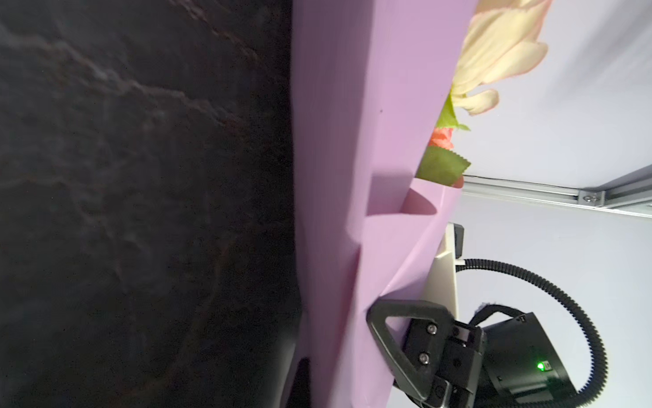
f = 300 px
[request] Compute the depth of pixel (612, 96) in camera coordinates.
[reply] Estimated at 31.4 centimetres.
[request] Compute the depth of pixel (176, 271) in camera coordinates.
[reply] Estimated at 9.0 centimetres.
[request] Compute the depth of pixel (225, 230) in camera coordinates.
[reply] Estimated at 10.9 centimetres.
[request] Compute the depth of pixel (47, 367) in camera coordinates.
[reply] Estimated at 6.1 centimetres.
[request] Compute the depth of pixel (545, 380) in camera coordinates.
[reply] Estimated at 26.1 centimetres.
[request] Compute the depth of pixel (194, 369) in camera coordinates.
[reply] Estimated at 10.4 centimetres.
